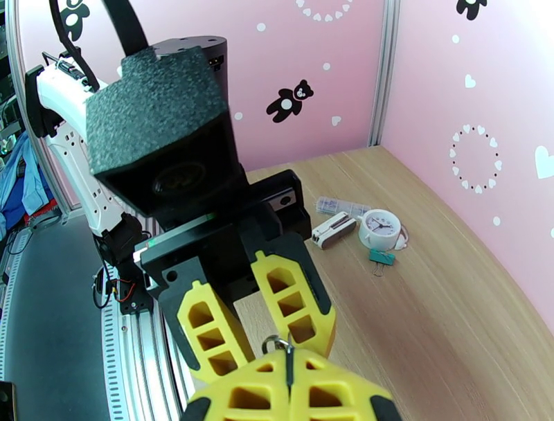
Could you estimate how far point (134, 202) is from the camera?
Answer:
0.084 metres
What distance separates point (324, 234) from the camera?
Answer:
0.585 metres
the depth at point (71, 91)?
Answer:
0.233 metres
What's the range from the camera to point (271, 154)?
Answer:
0.867 metres
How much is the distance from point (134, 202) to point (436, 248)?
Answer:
0.641 metres
